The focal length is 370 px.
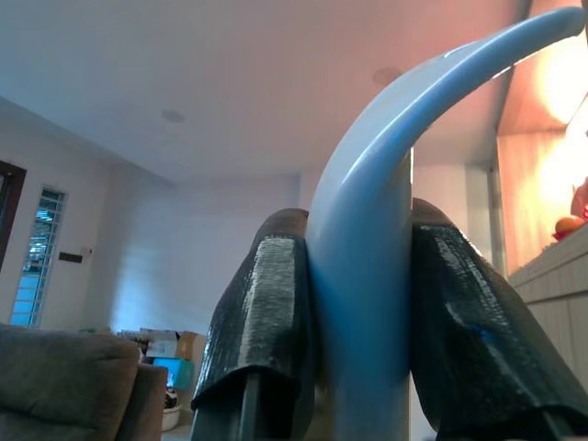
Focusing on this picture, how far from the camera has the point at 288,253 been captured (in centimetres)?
7.0

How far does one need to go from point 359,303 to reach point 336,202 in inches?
0.74

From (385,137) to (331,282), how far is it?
0.027m

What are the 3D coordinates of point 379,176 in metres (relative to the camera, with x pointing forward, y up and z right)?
(0.063, 0.006, 0.014)

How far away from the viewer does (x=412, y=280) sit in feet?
0.221

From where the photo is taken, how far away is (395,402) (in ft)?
0.241

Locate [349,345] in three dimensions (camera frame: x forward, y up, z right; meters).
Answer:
(0.069, -0.025, 0.010)

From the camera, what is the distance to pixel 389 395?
72mm

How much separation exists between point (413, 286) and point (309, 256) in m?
0.020

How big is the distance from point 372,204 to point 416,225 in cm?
1.4

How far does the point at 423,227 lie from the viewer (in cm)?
7.1

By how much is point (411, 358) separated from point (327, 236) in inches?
1.07

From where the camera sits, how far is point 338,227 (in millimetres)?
65

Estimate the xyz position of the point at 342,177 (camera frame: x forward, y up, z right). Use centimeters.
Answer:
(6.6, 0.7, 0.8)

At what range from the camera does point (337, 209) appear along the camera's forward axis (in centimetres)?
6.5

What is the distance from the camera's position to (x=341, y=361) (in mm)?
71

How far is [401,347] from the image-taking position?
7.0 cm
